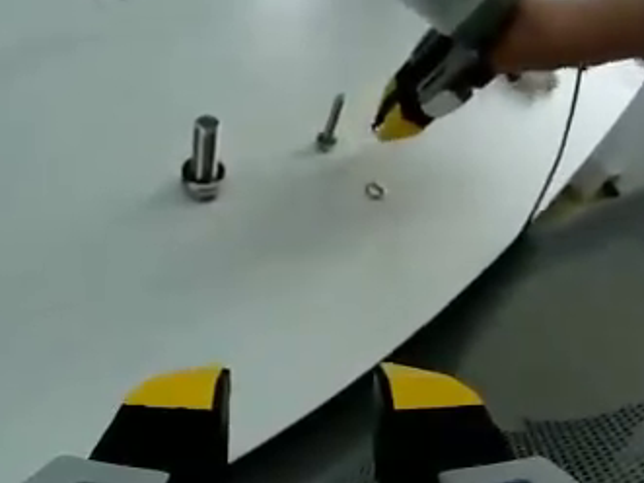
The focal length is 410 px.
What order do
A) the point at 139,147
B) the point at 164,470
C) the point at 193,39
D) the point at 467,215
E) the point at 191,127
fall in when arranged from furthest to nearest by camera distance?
the point at 193,39 > the point at 467,215 > the point at 191,127 > the point at 139,147 > the point at 164,470

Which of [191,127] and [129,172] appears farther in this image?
[191,127]

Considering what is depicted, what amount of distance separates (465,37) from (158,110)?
293mm

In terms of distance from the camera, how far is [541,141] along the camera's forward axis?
21.23 inches

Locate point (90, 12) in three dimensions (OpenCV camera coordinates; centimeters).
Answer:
(-33.1, -31.9, 45.5)

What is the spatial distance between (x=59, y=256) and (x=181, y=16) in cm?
40.3

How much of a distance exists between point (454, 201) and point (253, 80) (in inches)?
10.12

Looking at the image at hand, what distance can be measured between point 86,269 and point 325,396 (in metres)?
0.188

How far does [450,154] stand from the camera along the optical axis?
44.9 centimetres

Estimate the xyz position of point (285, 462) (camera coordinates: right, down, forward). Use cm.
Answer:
(-2.0, 13.9, 23.1)

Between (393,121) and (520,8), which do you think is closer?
(520,8)

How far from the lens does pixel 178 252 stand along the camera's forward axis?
0.292 m

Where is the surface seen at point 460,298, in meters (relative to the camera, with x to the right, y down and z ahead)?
(0.122, 0.053, 0.350)

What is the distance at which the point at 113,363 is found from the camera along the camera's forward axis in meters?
0.233

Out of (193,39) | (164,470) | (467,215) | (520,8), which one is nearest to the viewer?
(164,470)

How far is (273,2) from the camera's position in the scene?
1.903ft

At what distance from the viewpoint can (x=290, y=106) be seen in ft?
1.395

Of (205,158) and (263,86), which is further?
(263,86)

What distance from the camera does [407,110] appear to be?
32.6cm

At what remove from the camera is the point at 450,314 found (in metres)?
0.340

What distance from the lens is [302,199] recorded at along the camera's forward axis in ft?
1.159

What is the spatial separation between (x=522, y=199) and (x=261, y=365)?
0.347 m

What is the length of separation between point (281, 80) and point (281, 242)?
0.227 meters
